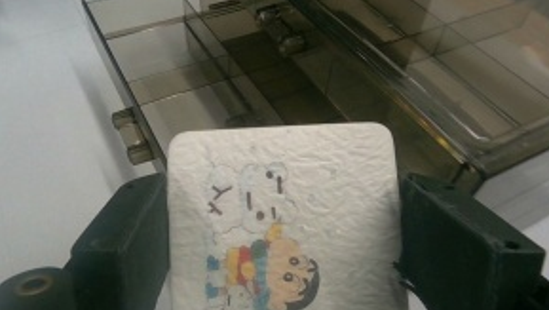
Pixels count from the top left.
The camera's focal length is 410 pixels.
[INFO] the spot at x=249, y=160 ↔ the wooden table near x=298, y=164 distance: wooden table not found
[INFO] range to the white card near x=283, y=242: 87 mm
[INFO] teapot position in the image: teapot not found
